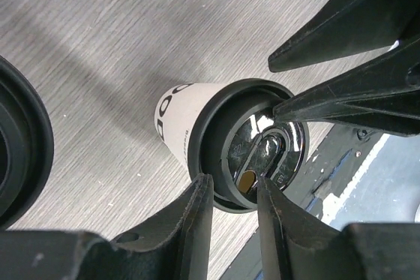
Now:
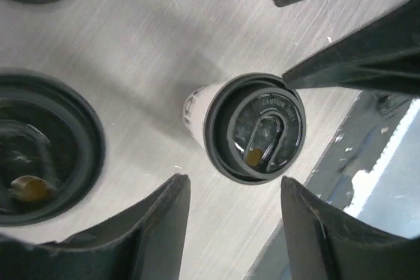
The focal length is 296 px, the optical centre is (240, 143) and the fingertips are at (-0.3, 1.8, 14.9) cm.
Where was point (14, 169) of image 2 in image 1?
out of view
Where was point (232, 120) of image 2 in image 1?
[230, 136]
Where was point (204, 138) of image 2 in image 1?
[186, 150]
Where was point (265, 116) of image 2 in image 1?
[267, 134]
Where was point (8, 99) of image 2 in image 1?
out of view
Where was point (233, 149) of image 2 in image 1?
[226, 170]
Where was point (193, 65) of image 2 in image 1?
[174, 57]
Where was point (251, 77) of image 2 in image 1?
[252, 84]
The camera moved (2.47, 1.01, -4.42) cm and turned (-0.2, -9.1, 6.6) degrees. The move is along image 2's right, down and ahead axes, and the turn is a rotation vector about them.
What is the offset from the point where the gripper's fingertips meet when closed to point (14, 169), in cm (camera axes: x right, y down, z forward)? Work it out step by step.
In image 1: out of view, so can't triangulate
Depth by eye ≈ 15.2 cm
Right of the camera ≈ -11.8 cm
Down from the camera ≈ 1.3 cm
From the fingertips = (right, down, depth) − fingertips = (-11.8, 1.3, 15.2) − (-0.3, 1.8, 14.9) = (-11.5, -0.5, 0.3) cm
Is that point where the fingertips would close? no
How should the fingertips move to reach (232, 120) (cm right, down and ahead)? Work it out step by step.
In image 1: (230, 136)
Lens distortion: small
With the camera's turn undone = (230, 136) rotated by (0.2, 9.1, -6.6) degrees = (276, 133)
Disparity in x = 276 − 232 = 44 px
Pixels from centre = 276 − 240 = 36 px
Depth = (focal length × move right − pixels from centre × move ahead) ÷ disparity = (296 × 2.47 − 36 × (-4.42)) ÷ 44 = (731.12 − (-159.12)) ÷ 44 = 890.24 ÷ 44 = 20.2 cm
Right of the camera = (x − centre x) × depth ÷ focal length = (232 − 240) × 20.2 ÷ 296 = -0.5 cm
Down from the camera = (y − centre y) × depth ÷ focal length = (120 − 143) × 20.2 ÷ 296 = -1.6 cm
From the fingertips = (right, down, depth) − fingertips = (-0.5, -1.6, 20.2) − (-0.3, 1.8, 14.9) = (-0.2, -3.4, 5.3) cm
Is that point where the fingertips would close? no
